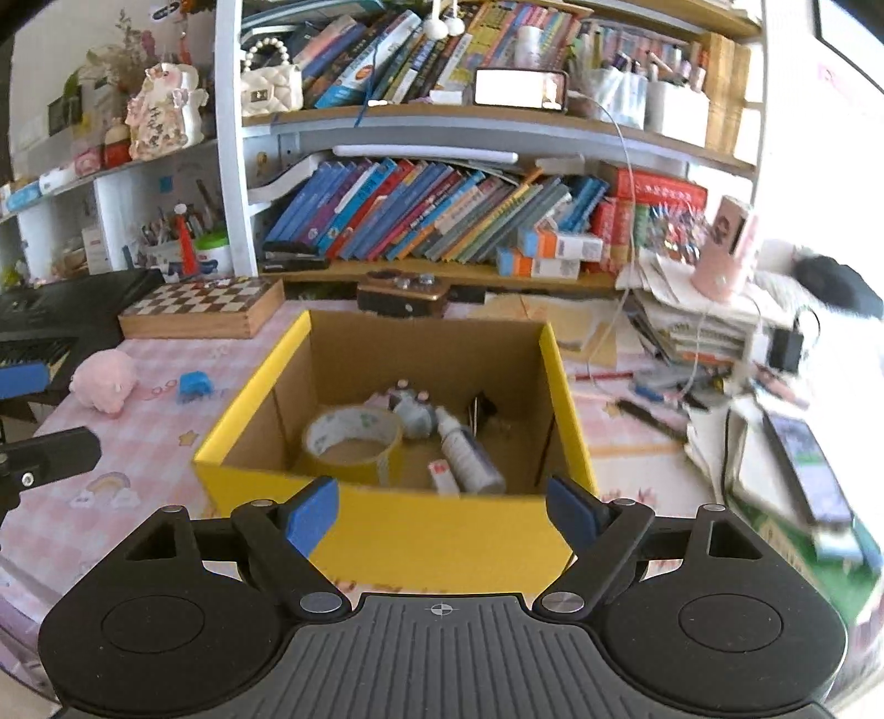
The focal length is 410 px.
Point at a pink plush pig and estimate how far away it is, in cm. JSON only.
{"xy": [103, 383], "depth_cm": 38.4}
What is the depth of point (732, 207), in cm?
46.5
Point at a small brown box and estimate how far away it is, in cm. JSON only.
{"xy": [213, 308], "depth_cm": 56.8}
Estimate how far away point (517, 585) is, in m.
0.262
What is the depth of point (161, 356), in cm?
53.3
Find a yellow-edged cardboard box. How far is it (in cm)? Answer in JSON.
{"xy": [406, 537], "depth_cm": 23.3}
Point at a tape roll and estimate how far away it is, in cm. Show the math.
Location: (357, 423)
Opposite edges: (303, 436), (402, 450)
Apparent size = sqrt((402 - 303)^2 + (450 - 436)^2) = 100 px
Physical size ≈ 8.8 cm
Distance = focal length * physical size / apparent size = 410 * 8.8 / 100 = 36.1 cm
